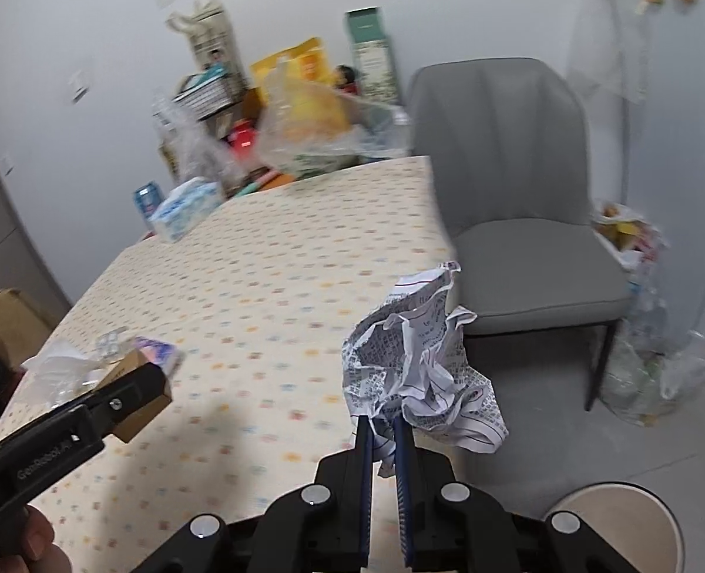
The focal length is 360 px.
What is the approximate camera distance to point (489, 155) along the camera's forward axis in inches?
34.30

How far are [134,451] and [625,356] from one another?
1008 mm

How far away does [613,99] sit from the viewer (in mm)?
798

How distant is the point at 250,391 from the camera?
25.4 centimetres

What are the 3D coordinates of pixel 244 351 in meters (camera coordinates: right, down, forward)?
(-0.093, 0.053, 0.296)

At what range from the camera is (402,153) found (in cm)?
49.1

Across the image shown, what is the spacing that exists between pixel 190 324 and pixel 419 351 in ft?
1.020

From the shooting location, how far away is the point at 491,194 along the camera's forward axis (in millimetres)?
918

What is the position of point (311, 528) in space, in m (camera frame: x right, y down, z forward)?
(-0.010, 0.051, 0.064)

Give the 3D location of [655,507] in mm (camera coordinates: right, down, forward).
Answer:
(417, 290, 290)

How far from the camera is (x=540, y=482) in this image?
727 mm

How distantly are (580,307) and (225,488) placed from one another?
0.693 metres

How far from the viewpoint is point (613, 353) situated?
2.428 ft

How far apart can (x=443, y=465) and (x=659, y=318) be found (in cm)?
113.8

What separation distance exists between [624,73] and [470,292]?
83.2 centimetres

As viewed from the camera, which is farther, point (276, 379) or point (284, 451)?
point (276, 379)

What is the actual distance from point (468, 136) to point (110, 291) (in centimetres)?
89.5

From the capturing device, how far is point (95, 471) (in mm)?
227

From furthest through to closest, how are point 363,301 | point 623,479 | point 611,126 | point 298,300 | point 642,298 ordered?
point 611,126 → point 642,298 → point 623,479 → point 298,300 → point 363,301

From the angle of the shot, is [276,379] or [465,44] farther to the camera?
[465,44]

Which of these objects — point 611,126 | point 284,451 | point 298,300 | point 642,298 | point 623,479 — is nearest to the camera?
point 284,451

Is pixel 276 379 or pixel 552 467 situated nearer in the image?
pixel 276 379

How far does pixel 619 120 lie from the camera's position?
2.723 ft
